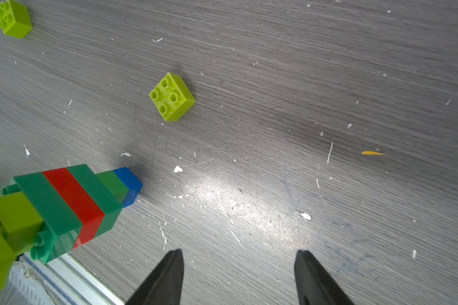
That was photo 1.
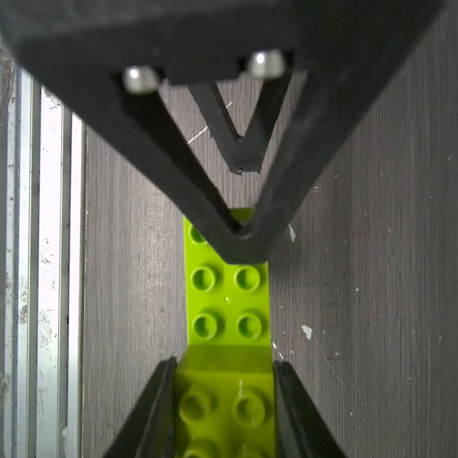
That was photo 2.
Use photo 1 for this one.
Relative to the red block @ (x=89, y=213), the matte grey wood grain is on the right in the image.
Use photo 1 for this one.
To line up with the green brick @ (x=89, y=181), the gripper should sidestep left.
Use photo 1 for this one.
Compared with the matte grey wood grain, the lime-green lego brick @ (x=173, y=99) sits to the left in the photo.
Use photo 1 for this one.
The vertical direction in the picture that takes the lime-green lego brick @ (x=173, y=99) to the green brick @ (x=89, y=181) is down.
